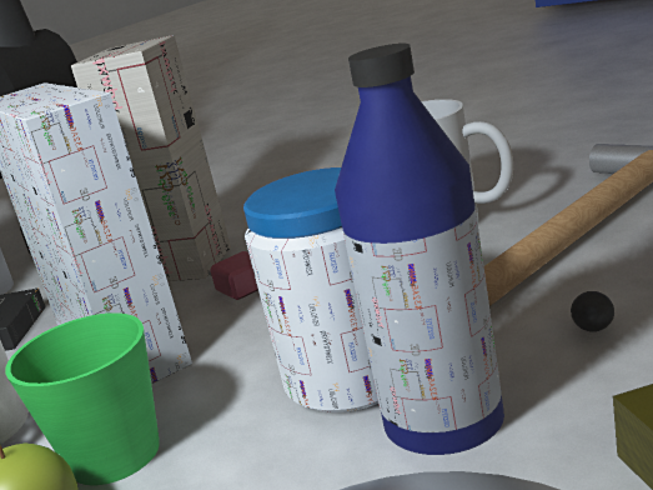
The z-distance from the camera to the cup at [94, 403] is 453 mm.
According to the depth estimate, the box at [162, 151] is 704 mm from the camera.
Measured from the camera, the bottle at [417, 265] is 408 mm away.
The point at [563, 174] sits 808 mm from the camera.
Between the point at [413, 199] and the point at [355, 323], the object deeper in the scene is the point at [355, 323].
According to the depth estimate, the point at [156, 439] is 503 mm from the camera.
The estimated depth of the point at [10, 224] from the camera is 1057 mm.
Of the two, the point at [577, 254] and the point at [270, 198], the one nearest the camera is the point at [270, 198].
